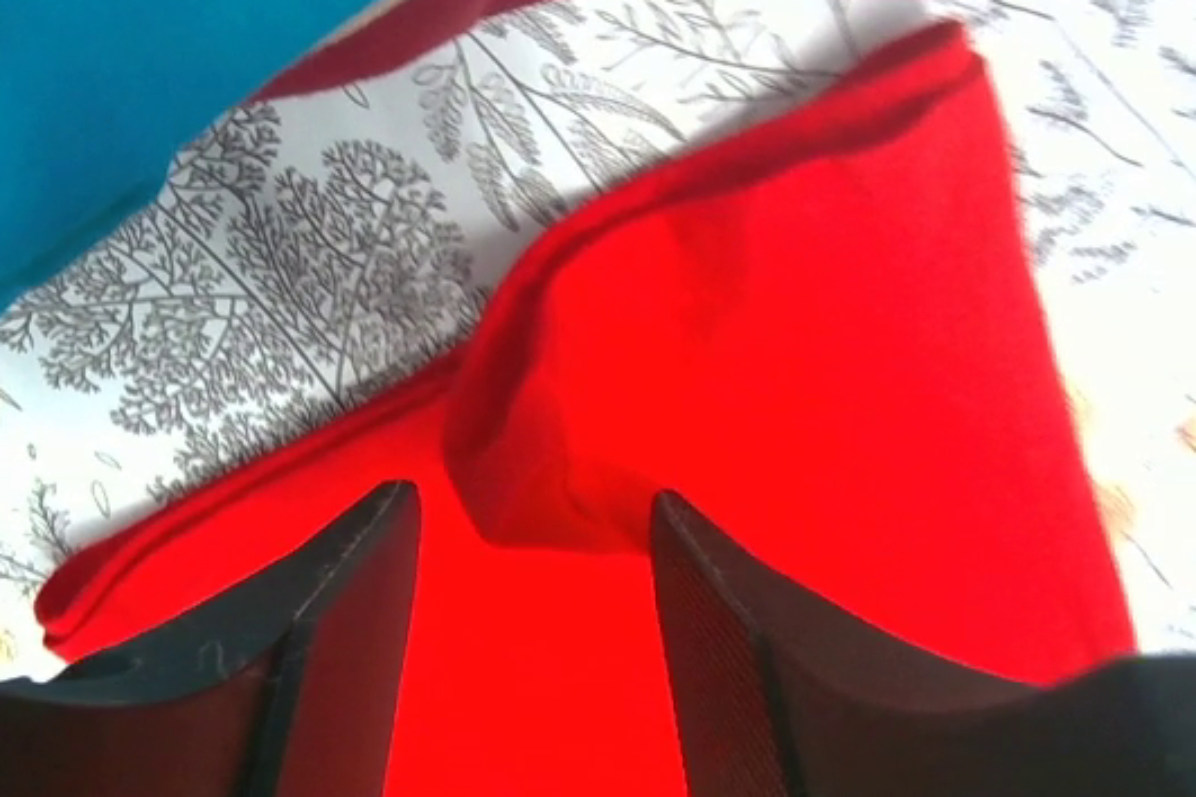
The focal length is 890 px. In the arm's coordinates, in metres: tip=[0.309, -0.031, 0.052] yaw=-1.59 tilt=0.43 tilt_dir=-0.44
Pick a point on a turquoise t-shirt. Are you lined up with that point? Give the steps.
Turquoise t-shirt: at (48, 21)
Going straight down, the gripper lands at: (505, 441)
Gap right in the image ≈ -0.046 m
Gap up in the image ≈ 0.079 m
Image right, in the arm's axes = (cos(yaw), sin(yaw)) = (cos(-1.59), sin(-1.59)) = (-0.019, -1.000)
Image up, in the arm's axes = (-sin(yaw), cos(yaw)) = (1.000, -0.019)
Move = gap right * image right + gap up * image up = -0.046 * (-0.019, -1.000) + 0.079 * (1.000, -0.019) = (0.080, 0.044) m
Target = tip + move = (0.309, -0.031) + (0.080, 0.044) = (0.389, 0.013) m
Length of the move = sqrt(0.080^2 + 0.044^2) = 0.091 m
Lined up (within 0.02 m)? 0.091 >= 0.02, so no
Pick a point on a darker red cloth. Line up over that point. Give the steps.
Darker red cloth: at (784, 332)
Going straight down, the gripper lands at: (505, 441)
Gap right in the image ≈ 0.060 m
Gap up in the image ≈ 0.014 m
Image right, in the arm's axes = (cos(yaw), sin(yaw)) = (cos(-1.59), sin(-1.59)) = (-0.019, -1.000)
Image up, in the arm's axes = (-sin(yaw), cos(yaw)) = (1.000, -0.019)
Move = gap right * image right + gap up * image up = 0.060 * (-0.019, -1.000) + 0.014 * (1.000, -0.019) = (0.013, -0.060) m
Target = tip + move = (0.309, -0.031) + (0.013, -0.060) = (0.322, -0.091) m
Length of the move = sqrt(0.013^2 + (-0.060)^2) = 0.061 m
Lined up before moving (within 0.02 m)? 0.061 >= 0.02, so no
